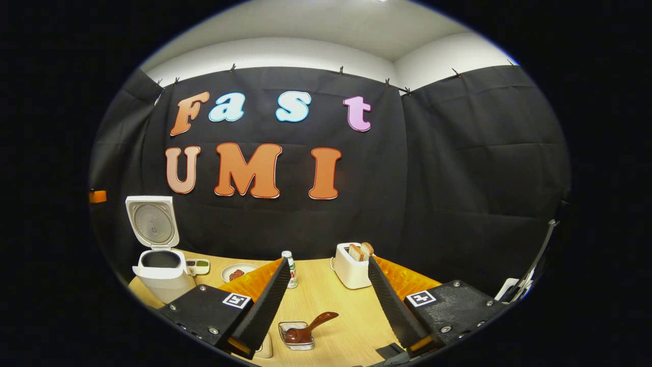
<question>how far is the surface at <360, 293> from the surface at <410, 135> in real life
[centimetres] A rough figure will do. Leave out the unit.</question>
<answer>107</answer>
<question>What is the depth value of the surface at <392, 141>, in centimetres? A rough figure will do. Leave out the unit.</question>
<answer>96</answer>
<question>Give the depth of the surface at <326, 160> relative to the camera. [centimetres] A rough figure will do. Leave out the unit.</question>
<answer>86</answer>
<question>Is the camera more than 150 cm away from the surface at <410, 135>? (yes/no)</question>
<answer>No.</answer>
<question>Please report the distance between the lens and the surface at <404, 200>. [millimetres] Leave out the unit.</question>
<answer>999</answer>
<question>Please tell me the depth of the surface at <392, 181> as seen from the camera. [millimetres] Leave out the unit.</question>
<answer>970</answer>
